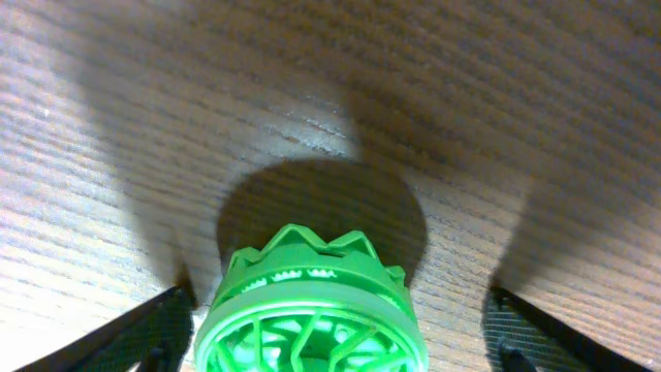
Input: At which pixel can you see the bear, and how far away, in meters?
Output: I can't find the bear in this picture.
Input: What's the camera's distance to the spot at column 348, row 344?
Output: about 0.07 m
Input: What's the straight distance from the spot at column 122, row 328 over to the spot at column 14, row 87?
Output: about 0.05 m
